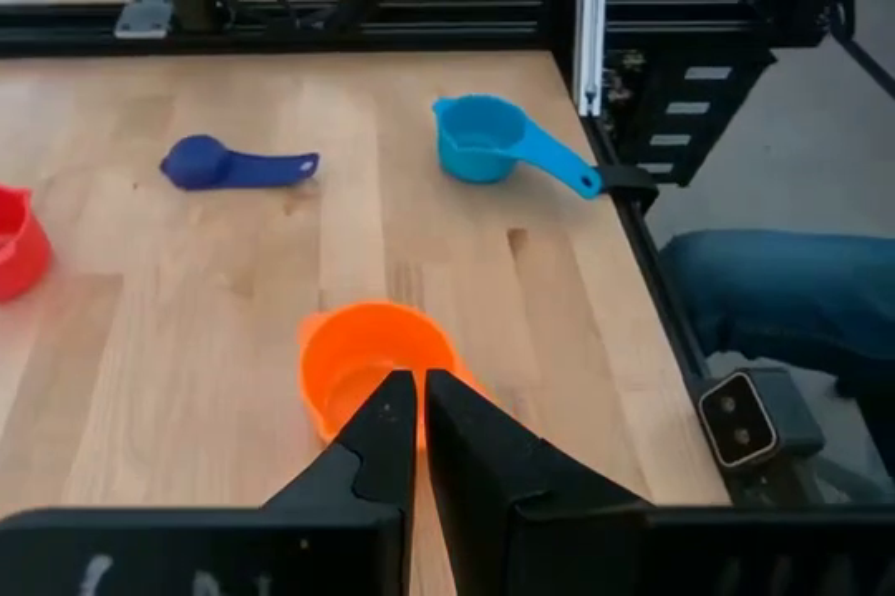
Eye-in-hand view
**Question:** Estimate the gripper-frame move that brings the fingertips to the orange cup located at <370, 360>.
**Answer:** 0.011m left, 0.087m down and 0.196m forward

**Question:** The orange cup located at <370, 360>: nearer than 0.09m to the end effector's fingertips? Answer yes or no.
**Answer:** No

